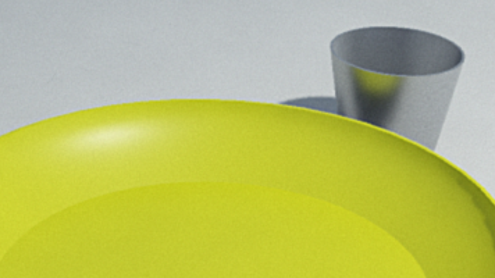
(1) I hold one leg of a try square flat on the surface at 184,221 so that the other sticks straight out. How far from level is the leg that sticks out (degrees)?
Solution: 90 degrees.
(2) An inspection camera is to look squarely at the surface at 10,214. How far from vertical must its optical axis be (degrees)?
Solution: 35 degrees.
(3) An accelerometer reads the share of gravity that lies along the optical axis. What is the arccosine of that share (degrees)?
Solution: 64 degrees.
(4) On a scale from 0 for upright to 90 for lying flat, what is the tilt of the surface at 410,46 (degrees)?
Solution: 10 degrees.
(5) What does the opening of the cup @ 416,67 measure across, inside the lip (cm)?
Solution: 5.3cm.
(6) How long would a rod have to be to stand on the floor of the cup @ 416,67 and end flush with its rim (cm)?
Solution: 4.0cm.
